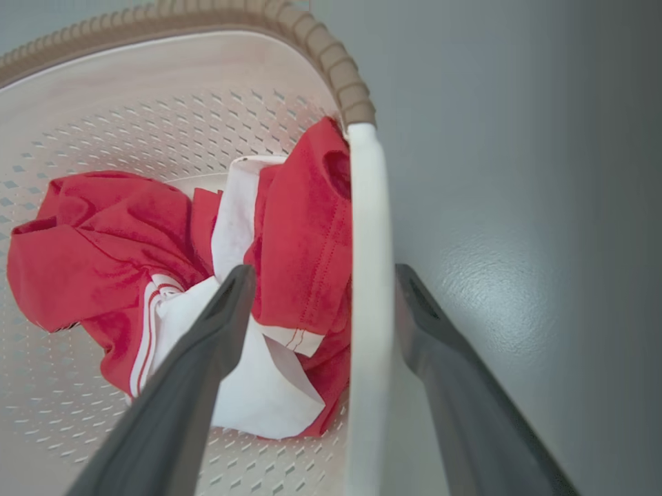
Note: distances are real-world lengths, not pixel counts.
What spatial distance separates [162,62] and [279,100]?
6.3 centimetres

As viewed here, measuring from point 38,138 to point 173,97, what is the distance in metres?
0.11

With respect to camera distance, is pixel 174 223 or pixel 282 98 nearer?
pixel 282 98

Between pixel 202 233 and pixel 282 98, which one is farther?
pixel 202 233

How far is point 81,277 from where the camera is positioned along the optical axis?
0.20 m

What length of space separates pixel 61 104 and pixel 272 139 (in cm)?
13.1

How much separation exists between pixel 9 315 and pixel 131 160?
145mm

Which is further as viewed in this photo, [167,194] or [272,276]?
[167,194]

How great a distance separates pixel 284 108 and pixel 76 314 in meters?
0.18

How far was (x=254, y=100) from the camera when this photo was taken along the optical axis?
7.13 inches

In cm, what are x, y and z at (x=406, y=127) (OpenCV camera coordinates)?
(5.2, -8.3, 23.5)

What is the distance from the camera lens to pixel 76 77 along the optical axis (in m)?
0.17

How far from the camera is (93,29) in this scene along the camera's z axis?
15.1cm

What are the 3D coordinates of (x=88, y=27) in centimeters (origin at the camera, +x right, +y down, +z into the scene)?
(-11.7, -10.7, 15.0)

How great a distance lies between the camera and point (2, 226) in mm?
222

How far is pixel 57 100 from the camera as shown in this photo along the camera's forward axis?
187 millimetres

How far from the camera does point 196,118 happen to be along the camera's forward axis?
0.20 meters

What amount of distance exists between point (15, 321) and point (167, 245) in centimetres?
13.3

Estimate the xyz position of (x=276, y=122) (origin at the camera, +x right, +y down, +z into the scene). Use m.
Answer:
(-0.031, -0.072, 0.191)

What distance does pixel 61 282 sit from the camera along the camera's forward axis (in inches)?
7.88

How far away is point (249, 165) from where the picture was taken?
221 millimetres
